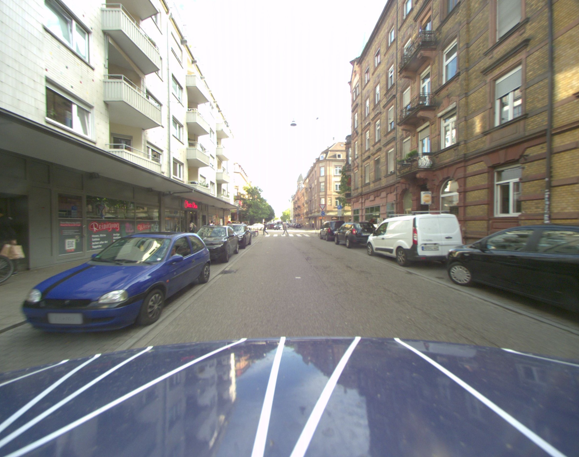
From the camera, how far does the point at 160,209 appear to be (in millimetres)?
13384

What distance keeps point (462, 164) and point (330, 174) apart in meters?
39.2

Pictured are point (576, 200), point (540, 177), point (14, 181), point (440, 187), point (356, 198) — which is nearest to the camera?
point (14, 181)

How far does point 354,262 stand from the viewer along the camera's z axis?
9.57 m

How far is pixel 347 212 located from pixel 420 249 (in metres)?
43.4

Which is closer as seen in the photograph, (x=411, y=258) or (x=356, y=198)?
(x=411, y=258)

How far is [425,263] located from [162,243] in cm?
739

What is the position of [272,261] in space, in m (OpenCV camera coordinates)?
(-0.77, 1.46, 9.81)

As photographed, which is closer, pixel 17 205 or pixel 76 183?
pixel 17 205

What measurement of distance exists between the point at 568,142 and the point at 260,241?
60.0 ft

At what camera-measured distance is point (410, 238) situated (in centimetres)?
738

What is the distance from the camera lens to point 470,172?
10603 millimetres

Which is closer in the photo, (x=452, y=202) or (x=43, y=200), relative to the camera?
(x=43, y=200)

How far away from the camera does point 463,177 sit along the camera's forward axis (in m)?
10.8

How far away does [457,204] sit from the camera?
40.4ft

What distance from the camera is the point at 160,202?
43.8 feet

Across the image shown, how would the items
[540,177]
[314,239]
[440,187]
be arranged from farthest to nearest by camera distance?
[314,239] > [440,187] > [540,177]

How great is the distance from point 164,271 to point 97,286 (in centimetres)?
94

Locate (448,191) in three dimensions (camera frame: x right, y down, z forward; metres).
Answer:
(8.93, -2.12, 12.75)

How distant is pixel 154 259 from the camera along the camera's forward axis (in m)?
5.06

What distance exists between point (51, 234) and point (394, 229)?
11.8m

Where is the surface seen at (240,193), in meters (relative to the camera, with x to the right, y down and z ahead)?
(-13.14, -9.41, 58.30)

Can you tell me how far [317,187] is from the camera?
167 ft
